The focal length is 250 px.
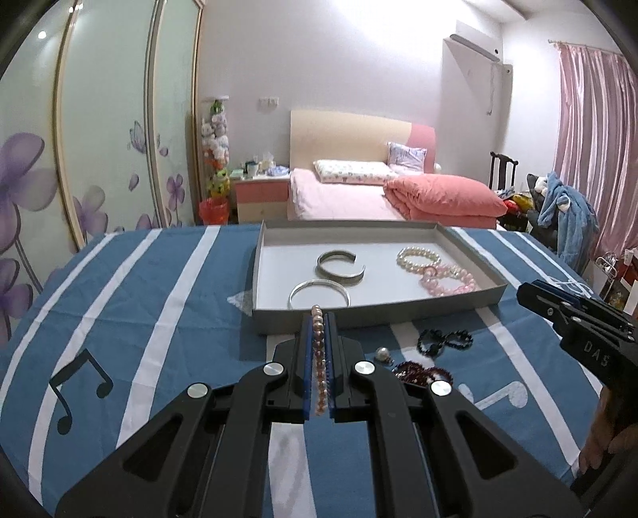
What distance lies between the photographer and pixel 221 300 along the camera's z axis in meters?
0.266

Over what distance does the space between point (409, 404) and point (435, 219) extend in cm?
133.2

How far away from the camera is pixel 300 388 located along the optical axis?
69mm

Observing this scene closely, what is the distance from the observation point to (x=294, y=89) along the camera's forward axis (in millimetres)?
1786

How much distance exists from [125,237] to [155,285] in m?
0.224

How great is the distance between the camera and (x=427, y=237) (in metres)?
0.425

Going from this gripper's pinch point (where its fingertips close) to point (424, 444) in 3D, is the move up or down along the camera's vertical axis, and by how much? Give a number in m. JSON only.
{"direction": "down", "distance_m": 0.019}

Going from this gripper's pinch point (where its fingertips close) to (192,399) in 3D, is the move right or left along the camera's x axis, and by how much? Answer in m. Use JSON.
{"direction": "left", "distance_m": 0.036}

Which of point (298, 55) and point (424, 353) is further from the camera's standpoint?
point (298, 55)

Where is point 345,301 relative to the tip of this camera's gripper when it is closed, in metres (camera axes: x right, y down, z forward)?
(0.031, 0.014, 0.147)

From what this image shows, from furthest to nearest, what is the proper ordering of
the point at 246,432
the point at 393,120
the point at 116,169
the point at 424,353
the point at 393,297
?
the point at 393,120 → the point at 116,169 → the point at 393,297 → the point at 424,353 → the point at 246,432

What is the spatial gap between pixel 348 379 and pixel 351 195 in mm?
1583

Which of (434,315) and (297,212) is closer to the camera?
(434,315)

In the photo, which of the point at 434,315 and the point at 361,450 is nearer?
the point at 361,450

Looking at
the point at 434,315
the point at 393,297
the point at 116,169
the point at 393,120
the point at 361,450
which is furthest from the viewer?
the point at 393,120

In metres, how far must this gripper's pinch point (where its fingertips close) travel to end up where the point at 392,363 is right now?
0.116

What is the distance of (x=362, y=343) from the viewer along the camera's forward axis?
0.739 feet

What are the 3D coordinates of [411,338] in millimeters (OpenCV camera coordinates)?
(96, 82, 231)

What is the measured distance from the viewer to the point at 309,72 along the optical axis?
1718mm

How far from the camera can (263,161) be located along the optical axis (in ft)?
6.461

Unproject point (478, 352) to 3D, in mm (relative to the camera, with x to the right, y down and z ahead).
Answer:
(172, 101, 208)

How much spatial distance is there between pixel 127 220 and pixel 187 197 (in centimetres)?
89.9

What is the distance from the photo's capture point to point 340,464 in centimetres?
12.5

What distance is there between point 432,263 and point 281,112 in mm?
2070

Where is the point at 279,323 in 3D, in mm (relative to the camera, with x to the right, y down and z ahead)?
(-36, 60, 221)

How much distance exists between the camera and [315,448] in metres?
0.137

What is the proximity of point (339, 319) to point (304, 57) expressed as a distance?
7.592 ft
